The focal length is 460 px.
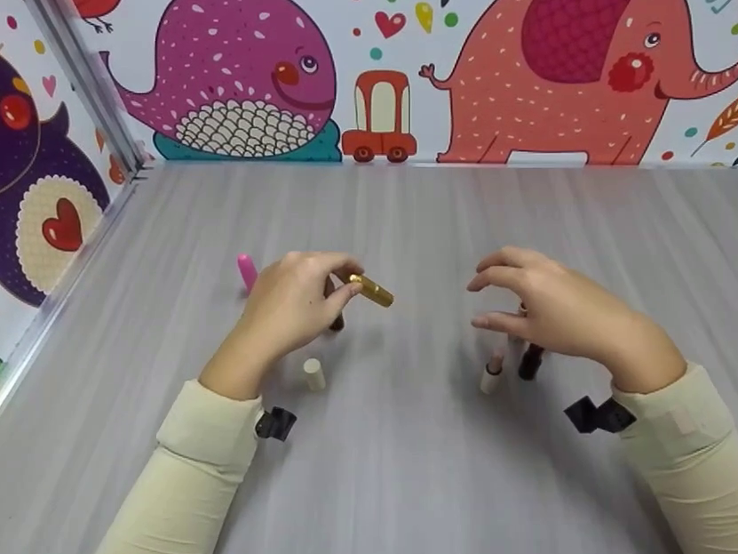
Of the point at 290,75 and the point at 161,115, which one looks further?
the point at 161,115

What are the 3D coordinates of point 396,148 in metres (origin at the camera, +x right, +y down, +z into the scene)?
(0.051, -0.235, 0.840)

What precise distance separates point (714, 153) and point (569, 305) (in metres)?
0.650

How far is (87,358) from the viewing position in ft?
1.981

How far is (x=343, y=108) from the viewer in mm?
795

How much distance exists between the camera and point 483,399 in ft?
1.748

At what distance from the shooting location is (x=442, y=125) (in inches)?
31.42

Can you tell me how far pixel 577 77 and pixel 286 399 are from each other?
0.648m

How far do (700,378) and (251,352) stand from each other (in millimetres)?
363

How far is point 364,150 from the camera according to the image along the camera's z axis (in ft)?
2.798

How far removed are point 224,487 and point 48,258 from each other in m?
0.534

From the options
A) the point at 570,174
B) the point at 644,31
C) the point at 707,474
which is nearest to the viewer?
the point at 707,474

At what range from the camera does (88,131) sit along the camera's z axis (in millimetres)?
808

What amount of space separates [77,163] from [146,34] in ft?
0.789

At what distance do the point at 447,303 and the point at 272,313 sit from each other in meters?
0.279

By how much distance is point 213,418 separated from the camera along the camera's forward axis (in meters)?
0.392

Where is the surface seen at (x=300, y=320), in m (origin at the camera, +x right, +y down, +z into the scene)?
(-0.062, 0.039, 0.426)

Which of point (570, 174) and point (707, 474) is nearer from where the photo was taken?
point (707, 474)

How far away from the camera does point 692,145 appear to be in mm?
778

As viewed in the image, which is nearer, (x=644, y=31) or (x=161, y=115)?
(x=644, y=31)

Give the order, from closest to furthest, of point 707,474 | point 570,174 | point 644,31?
point 707,474 < point 644,31 < point 570,174

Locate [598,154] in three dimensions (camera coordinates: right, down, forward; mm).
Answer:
(416, -221, 813)

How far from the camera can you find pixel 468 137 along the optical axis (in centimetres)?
81.2
